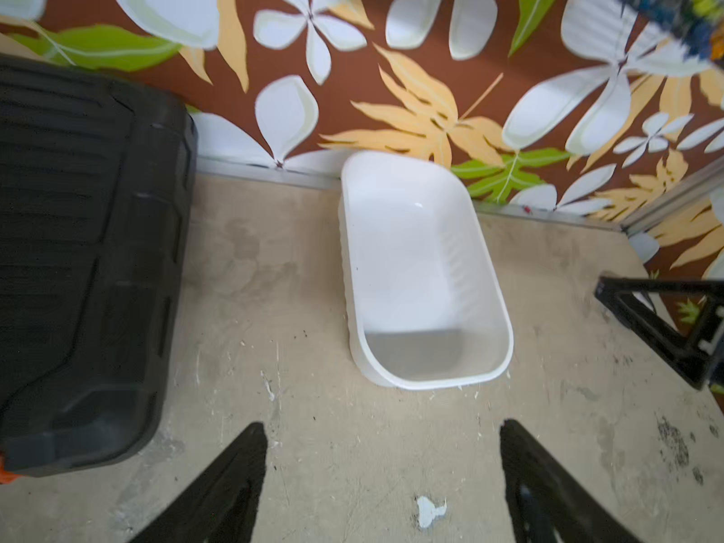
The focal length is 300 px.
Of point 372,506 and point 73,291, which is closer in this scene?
point 73,291

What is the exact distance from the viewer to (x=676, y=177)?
512 mm

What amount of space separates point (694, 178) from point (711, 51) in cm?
55.0

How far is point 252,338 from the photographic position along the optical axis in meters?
0.29

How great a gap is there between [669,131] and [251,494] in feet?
2.09

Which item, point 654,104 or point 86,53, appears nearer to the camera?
point 86,53

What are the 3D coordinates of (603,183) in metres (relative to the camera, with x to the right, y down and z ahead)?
(0.432, -0.147, 0.507)

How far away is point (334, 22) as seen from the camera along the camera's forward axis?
10.48 inches

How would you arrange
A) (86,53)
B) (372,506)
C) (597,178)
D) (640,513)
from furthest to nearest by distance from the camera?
(597,178)
(640,513)
(86,53)
(372,506)

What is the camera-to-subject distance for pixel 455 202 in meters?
0.38

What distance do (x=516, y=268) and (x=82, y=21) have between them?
518mm

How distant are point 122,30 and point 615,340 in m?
0.67

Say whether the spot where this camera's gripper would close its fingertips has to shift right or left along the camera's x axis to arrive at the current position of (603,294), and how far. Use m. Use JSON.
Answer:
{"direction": "right", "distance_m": 0.175}

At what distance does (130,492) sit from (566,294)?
1.745 ft

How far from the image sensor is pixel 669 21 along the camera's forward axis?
0.15 metres

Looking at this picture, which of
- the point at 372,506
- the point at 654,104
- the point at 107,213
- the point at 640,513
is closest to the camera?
the point at 107,213

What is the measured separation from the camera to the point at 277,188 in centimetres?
36.6

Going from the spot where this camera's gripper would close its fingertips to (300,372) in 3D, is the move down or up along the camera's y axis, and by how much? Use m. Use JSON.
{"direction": "down", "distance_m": 0.037}

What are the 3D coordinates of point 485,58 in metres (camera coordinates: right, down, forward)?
(0.128, -0.205, 0.300)

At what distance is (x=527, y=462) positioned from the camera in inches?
3.00

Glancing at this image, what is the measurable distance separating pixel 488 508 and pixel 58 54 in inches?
20.80

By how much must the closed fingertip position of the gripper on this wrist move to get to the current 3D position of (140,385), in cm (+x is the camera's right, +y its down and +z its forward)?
(-13.8, 1.4, 9.6)

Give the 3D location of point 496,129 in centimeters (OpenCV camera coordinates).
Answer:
(17.6, -17.4, 38.3)

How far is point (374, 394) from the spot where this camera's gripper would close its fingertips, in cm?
20.8

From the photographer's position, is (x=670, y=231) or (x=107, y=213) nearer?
(x=107, y=213)

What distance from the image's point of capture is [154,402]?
0.20m

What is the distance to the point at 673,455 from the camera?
1.232 ft
